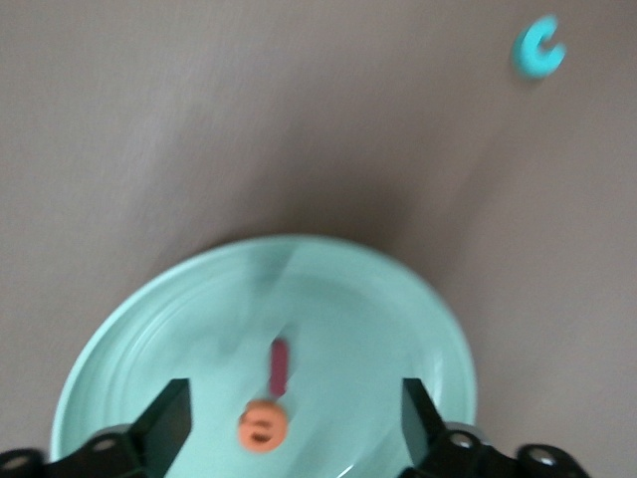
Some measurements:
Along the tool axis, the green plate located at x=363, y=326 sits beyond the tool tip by 1.4 in.
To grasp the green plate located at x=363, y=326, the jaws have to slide right.
